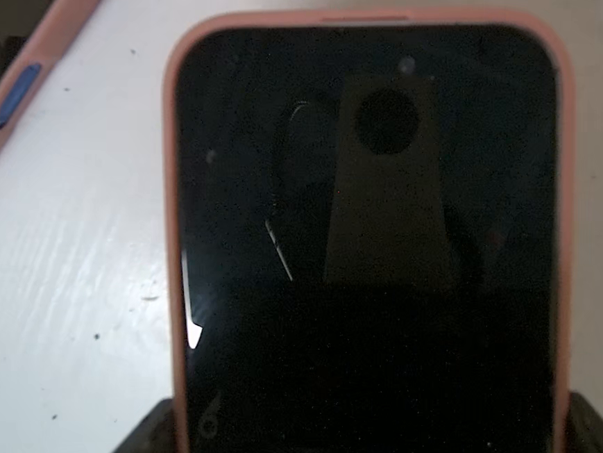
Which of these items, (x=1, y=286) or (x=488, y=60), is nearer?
(x=488, y=60)

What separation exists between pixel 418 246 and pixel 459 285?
1.0 cm

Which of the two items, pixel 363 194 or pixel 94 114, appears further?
pixel 94 114

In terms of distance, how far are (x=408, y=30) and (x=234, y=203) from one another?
4.4 cm

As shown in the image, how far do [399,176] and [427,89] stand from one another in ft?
0.05

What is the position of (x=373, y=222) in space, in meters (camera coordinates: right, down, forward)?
(0.014, -0.001, 0.087)

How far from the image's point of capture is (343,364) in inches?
3.62

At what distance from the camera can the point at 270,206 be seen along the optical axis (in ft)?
0.29

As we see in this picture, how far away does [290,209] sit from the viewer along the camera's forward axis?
8.9 cm

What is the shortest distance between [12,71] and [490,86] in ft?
0.39

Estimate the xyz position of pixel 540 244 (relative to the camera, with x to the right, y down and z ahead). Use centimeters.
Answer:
(4.4, 0.3, 8.2)

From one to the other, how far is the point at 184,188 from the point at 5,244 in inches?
3.39

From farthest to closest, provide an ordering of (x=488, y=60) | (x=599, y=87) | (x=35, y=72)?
(x=35, y=72), (x=599, y=87), (x=488, y=60)

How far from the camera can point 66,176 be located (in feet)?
0.46

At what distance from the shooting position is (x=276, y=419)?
96mm

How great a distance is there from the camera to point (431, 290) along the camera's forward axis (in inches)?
3.42

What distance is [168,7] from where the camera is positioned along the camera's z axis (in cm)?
12.6

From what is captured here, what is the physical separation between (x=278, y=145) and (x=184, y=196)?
20 millimetres

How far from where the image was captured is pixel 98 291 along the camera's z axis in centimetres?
14.4

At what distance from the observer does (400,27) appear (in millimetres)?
79

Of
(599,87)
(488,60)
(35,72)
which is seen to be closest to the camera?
(488,60)

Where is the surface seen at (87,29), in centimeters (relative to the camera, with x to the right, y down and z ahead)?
(-5.8, -5.2, 13.3)

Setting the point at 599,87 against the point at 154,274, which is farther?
the point at 154,274
